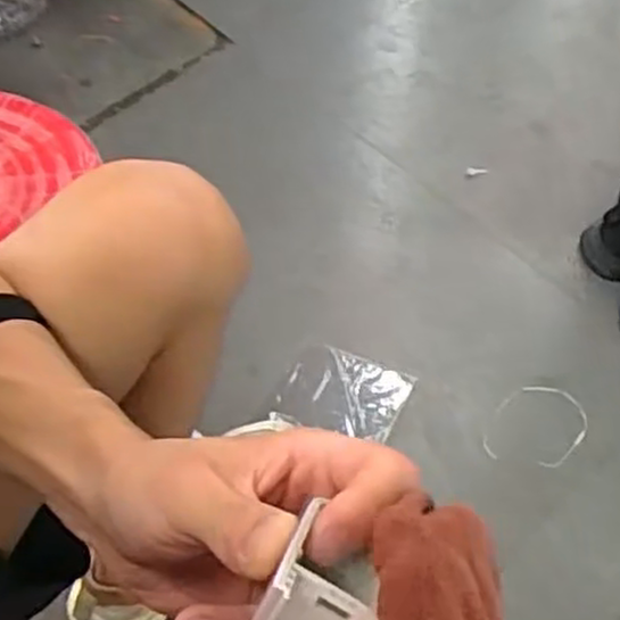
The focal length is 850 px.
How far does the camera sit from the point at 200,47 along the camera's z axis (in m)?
1.281

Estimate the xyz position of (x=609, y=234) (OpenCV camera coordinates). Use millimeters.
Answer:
(364, -92, 1014)

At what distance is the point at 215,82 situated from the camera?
4.081 ft

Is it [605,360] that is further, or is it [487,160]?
[487,160]

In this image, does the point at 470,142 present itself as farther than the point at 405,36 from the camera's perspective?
No

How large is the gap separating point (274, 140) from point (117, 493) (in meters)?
0.915

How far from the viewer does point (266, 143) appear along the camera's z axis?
1.185 meters

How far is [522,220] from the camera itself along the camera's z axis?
3.541ft

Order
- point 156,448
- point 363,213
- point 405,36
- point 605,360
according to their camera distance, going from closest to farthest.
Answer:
point 156,448 < point 605,360 < point 363,213 < point 405,36

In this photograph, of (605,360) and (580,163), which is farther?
(580,163)

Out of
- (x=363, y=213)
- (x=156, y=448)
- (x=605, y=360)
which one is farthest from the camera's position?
(x=363, y=213)

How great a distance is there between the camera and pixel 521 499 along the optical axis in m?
0.906

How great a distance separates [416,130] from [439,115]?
4.3 centimetres

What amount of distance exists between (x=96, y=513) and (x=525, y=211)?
85.8 centimetres

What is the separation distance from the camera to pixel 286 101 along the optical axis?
122.1 cm

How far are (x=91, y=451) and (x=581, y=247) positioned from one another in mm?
825

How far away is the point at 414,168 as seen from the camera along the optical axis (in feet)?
3.712

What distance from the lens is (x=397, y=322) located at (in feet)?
3.353

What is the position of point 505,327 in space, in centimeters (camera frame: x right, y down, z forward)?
(23.3, 2.0, 100.4)

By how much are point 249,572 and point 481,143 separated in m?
0.988

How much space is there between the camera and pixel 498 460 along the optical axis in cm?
92.5

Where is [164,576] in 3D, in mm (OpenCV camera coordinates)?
(-54, 100, 328)

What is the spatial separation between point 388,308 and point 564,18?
0.643 metres
